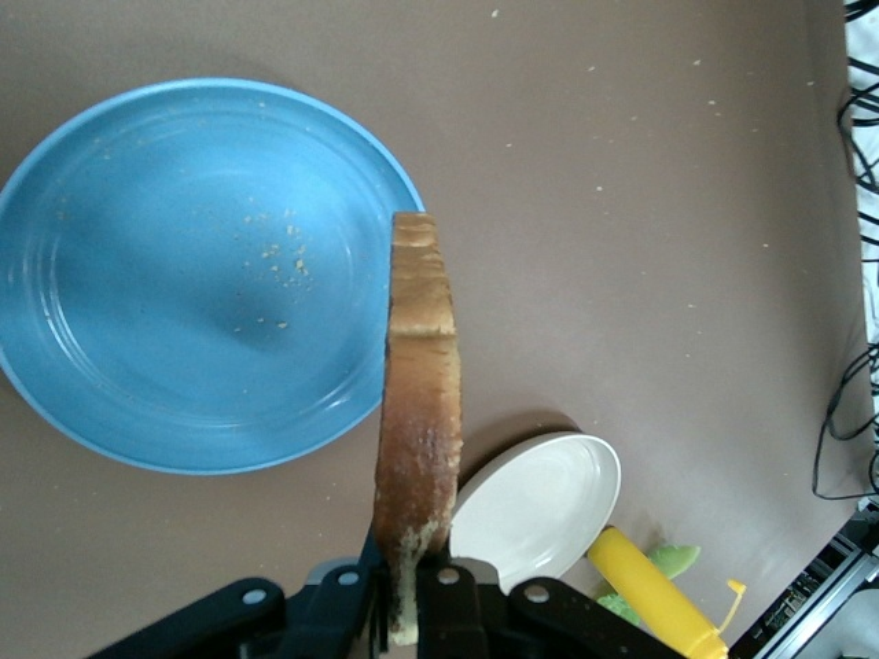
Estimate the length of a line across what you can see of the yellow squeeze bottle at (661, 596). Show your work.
Real size ≈ 4.6 cm
Edge pixels: (642, 616), (674, 584)
Apparent size = √((674 - 642)² + (616 - 584)²) = 45 px
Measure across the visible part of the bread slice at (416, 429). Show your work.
Real size ≈ 1.8 cm
Edge pixels: (381, 427), (461, 433)
Apparent size = √((461 - 381)² + (433 - 427)²) = 80 px
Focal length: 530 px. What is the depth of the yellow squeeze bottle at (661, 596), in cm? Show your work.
Depth = focal length · real size / apparent size = 530 · 4.6 / 45 = 54.2 cm
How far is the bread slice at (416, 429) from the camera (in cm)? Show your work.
Depth = focal length · real size / apparent size = 530 · 1.8 / 80 = 11.9 cm
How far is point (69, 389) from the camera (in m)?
0.244
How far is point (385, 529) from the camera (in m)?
0.125
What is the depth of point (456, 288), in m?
0.347
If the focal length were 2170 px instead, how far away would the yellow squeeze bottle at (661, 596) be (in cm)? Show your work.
Depth = focal length · real size / apparent size = 2170 · 4.6 / 45 = 221.8 cm
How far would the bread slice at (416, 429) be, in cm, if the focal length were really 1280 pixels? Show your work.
Depth = focal length · real size / apparent size = 1280 · 1.8 / 80 = 28.8 cm
